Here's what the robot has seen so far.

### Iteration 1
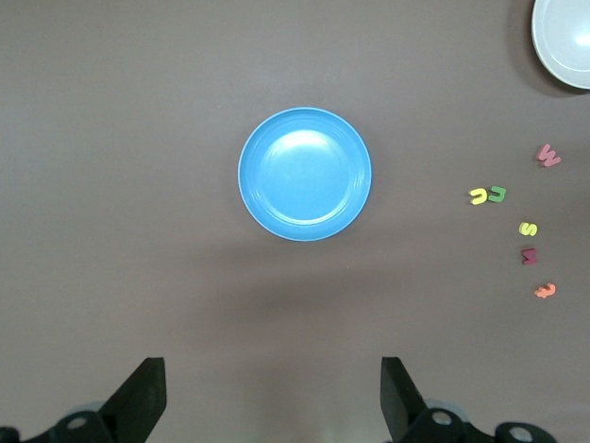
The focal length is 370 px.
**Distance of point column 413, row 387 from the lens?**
Roughly 12.2 cm.


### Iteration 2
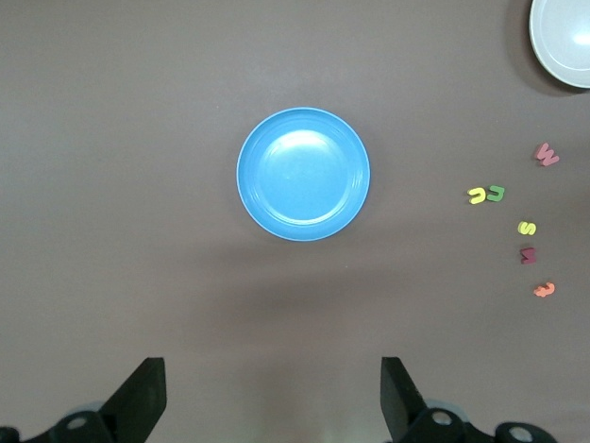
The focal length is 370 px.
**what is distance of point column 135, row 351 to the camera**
Estimated at 62.1 cm.

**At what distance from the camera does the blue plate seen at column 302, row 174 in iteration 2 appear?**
Roughly 56.2 cm.

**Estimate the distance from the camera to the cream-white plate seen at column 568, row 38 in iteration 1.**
Roughly 52.3 cm from the viewpoint.

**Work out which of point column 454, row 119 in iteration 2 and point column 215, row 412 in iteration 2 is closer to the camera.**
That would be point column 454, row 119 in iteration 2.

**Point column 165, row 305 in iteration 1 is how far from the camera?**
Roughly 60.5 cm.

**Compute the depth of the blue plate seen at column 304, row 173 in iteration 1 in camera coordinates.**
The blue plate seen at column 304, row 173 in iteration 1 sits about 56.1 cm away.

